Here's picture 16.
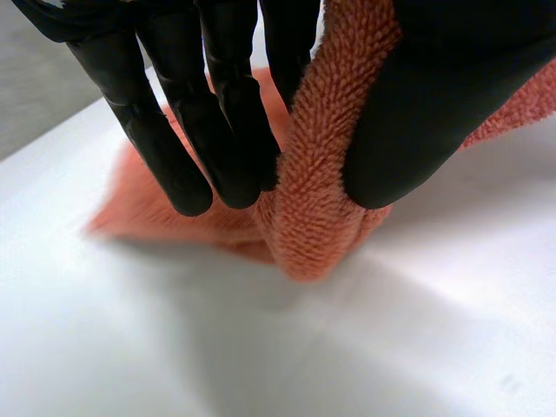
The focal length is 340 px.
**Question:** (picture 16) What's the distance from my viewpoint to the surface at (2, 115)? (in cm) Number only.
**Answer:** 46.6

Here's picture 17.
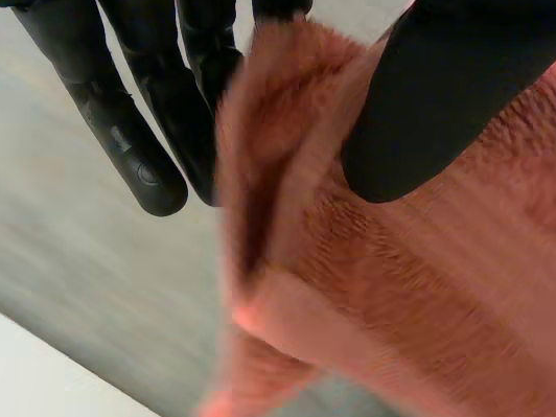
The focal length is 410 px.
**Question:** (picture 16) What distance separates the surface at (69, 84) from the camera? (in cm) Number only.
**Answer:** 51.4

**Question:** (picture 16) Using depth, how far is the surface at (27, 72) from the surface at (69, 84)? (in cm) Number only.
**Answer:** 5.2

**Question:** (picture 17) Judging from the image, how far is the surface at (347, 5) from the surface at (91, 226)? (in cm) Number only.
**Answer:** 43.8

